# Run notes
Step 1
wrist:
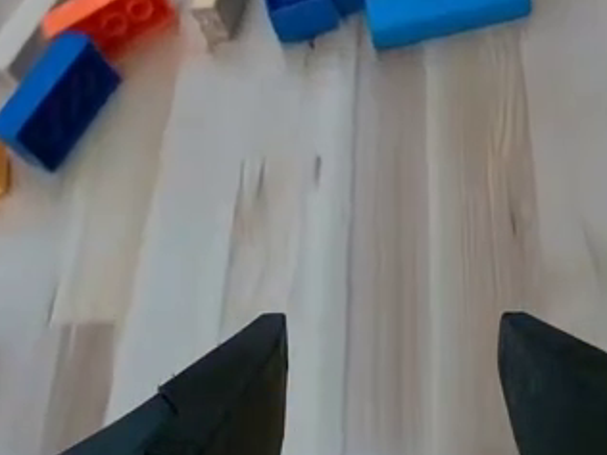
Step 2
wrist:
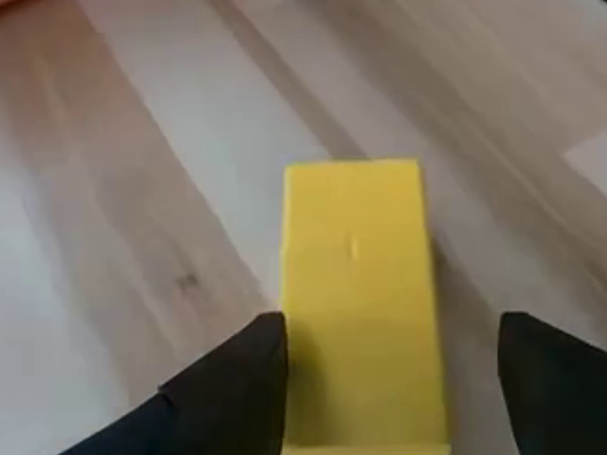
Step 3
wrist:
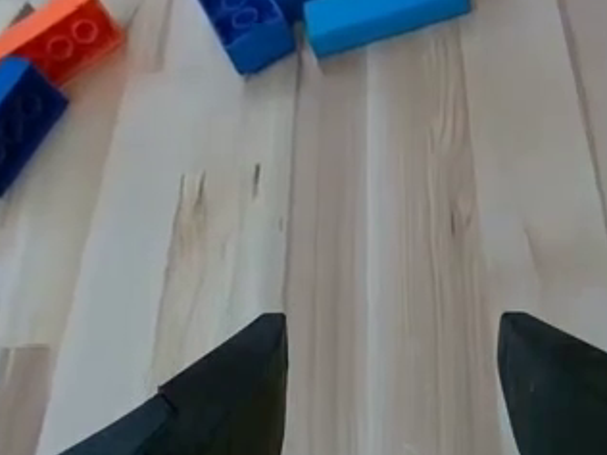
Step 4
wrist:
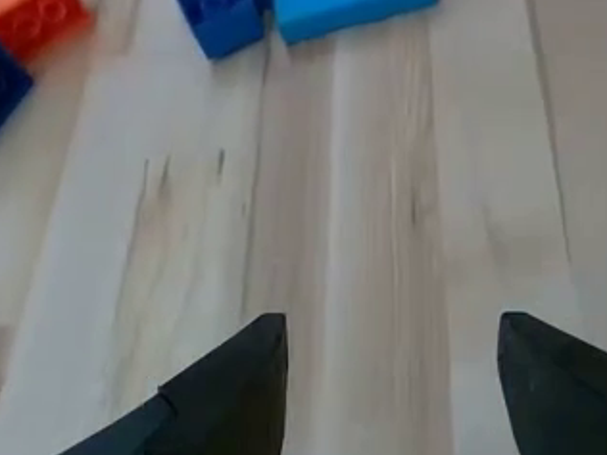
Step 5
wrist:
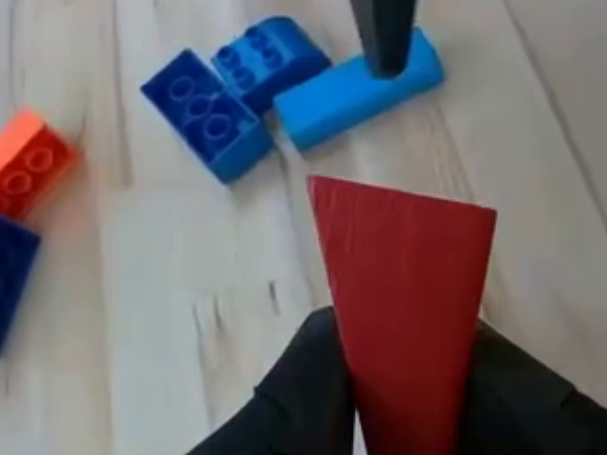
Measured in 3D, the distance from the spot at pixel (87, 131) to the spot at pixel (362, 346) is 0.291m.
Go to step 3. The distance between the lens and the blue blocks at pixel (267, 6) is 0.308m.
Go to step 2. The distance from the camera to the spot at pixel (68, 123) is 0.183m.
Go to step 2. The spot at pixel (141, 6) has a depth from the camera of 0.208m.
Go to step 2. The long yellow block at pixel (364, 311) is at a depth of 0.115m.
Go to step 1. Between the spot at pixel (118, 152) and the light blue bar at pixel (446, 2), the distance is 0.177m.
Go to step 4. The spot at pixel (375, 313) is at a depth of 0.223m.
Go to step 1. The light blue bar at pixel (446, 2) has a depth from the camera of 0.291m.
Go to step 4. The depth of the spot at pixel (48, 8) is 0.337m.
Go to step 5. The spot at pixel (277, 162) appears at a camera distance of 0.295m.
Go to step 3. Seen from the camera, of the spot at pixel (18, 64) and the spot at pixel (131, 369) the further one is the spot at pixel (18, 64).
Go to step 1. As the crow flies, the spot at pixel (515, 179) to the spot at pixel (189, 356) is 0.154m.
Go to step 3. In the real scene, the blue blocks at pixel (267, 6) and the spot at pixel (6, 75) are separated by 0.134m, point to point.
